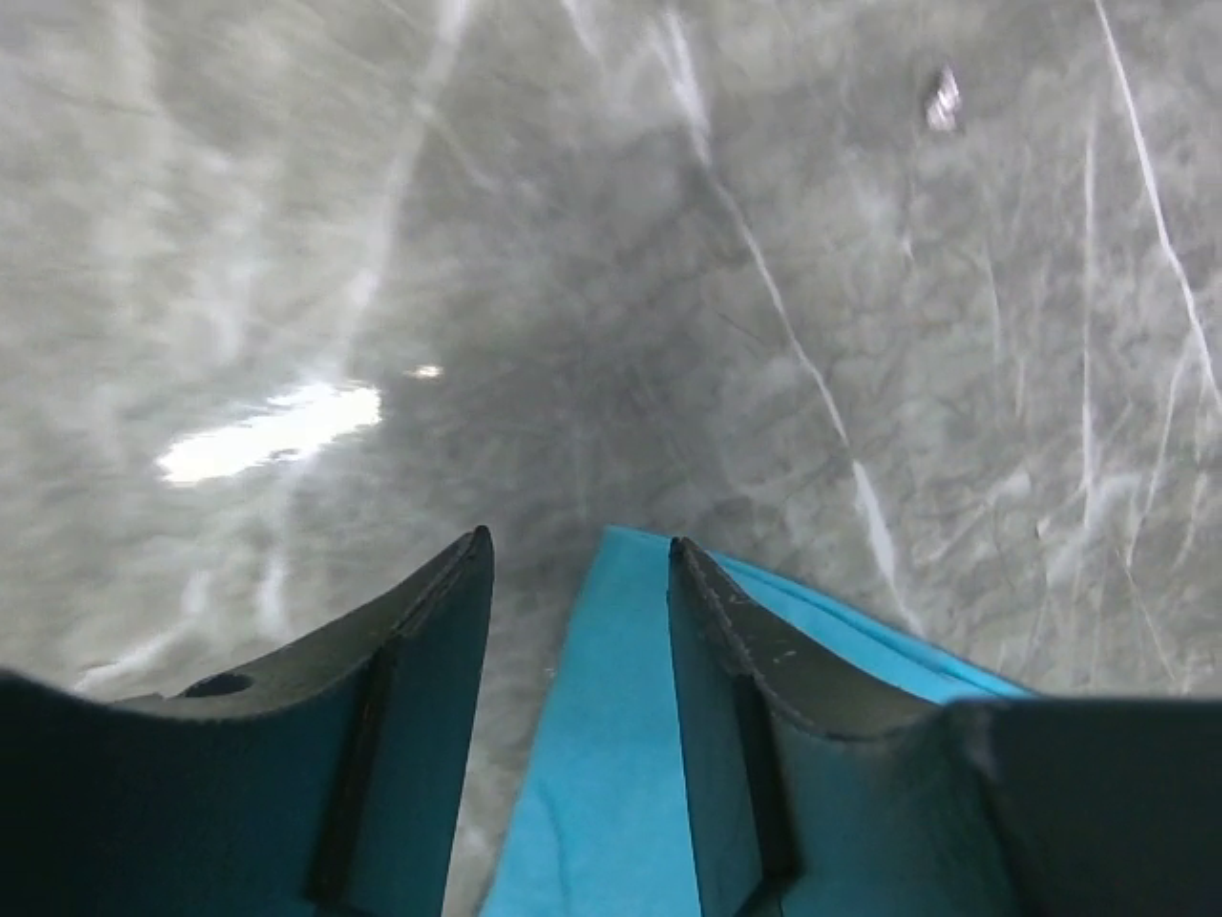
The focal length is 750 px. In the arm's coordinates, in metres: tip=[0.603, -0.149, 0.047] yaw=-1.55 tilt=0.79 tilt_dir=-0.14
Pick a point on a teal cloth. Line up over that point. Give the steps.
Teal cloth: pixel (596, 845)
Spot straight below the gripper: (566, 528)
Error right in the picture: about 0.008 m
Error up in the picture: about -0.082 m
Picture right, in the arm's axes = (cos(yaw), sin(yaw)) = (cos(-1.55), sin(-1.55)) = (0.021, -1.000)
Picture up, in the arm's axes = (-sin(yaw), cos(yaw)) = (1.000, 0.021)
Move = error right * picture right + error up * picture up = 0.008 * (0.021, -1.000) + (-0.082) * (1.000, 0.021) = (-0.082, -0.010) m
New position = tip + move = (0.603, -0.149) + (-0.082, -0.010) = (0.521, -0.159) m
Length of the move = sqrt((-0.082)^2 + (-0.010)^2) = 0.083 m
Lined up to begin with (within 0.02 m)? 0.083 >= 0.02, so no
